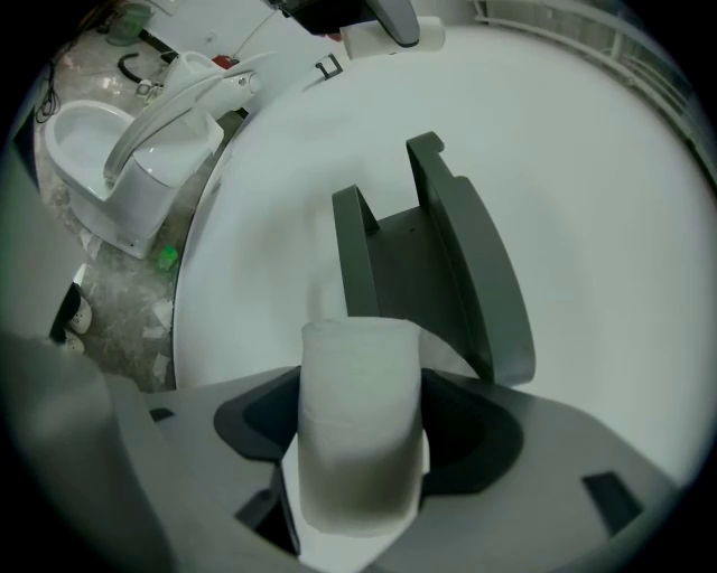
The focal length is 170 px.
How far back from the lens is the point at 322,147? 11.5 in.
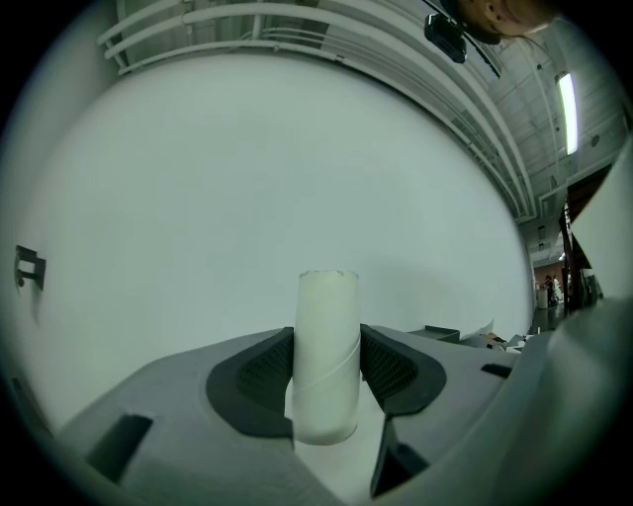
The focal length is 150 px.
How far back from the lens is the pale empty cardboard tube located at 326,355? 3.5 in.
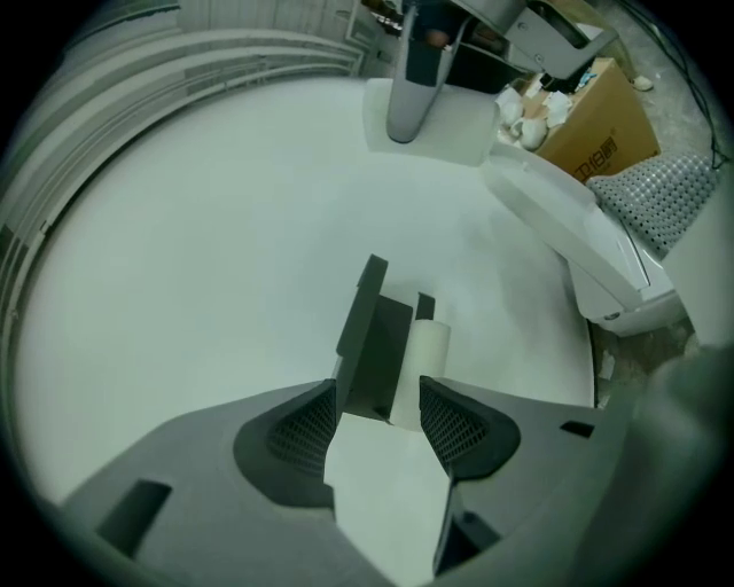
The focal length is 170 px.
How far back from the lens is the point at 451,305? 11.4 in.
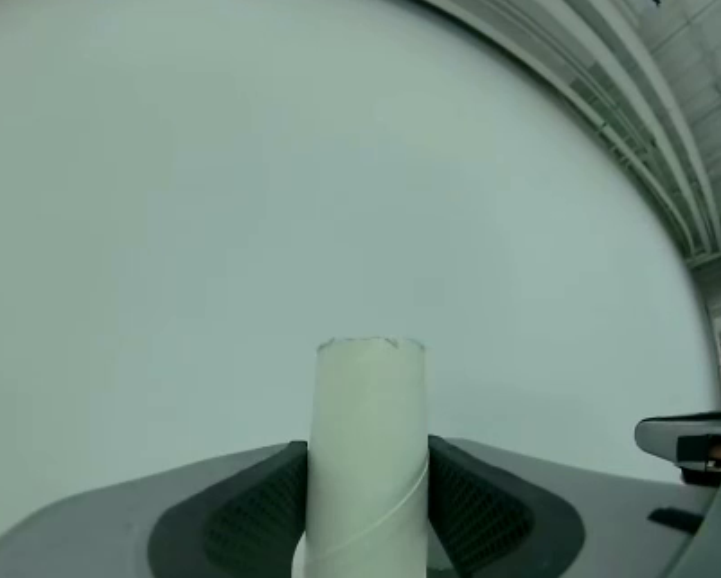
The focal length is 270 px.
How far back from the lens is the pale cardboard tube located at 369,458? 3.5 in.
